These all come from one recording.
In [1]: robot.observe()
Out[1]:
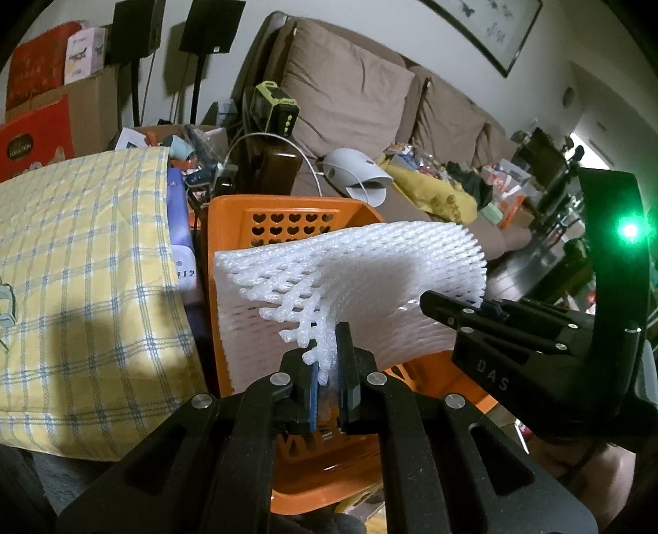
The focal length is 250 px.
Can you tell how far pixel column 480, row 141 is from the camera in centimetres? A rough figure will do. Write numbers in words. one hundred twenty-two centimetres
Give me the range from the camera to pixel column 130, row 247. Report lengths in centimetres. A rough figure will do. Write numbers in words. nineteen centimetres
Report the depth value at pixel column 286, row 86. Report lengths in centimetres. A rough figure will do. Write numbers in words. sixty-seven centimetres
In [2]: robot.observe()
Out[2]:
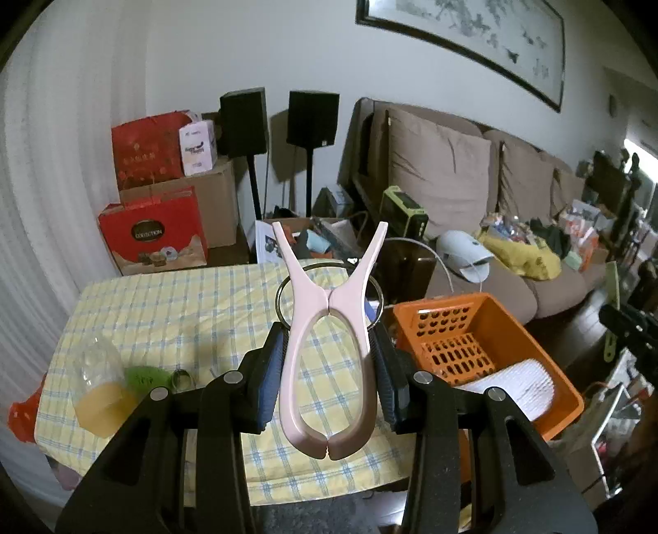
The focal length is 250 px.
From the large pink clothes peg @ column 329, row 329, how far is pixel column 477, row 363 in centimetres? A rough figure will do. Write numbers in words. thirty centimetres
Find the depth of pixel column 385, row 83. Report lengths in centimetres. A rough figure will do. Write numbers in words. ninety-one centimetres
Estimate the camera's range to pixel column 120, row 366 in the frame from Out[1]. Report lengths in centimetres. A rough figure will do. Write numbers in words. thirteen centimetres
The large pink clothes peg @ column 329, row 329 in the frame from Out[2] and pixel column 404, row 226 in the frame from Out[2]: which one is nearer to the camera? the large pink clothes peg @ column 329, row 329 in the frame from Out[2]
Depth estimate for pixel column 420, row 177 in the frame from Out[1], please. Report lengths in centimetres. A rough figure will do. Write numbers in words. eighty-three centimetres
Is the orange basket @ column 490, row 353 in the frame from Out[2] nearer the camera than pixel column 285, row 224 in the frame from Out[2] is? yes
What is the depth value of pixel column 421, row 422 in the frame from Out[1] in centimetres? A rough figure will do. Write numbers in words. six centimetres
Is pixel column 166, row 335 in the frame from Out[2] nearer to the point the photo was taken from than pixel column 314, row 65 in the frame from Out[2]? yes
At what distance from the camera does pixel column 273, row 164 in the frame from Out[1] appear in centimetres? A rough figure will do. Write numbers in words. forty-two centimetres
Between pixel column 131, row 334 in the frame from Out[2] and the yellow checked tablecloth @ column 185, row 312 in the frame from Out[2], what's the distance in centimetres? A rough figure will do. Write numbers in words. eleven centimetres
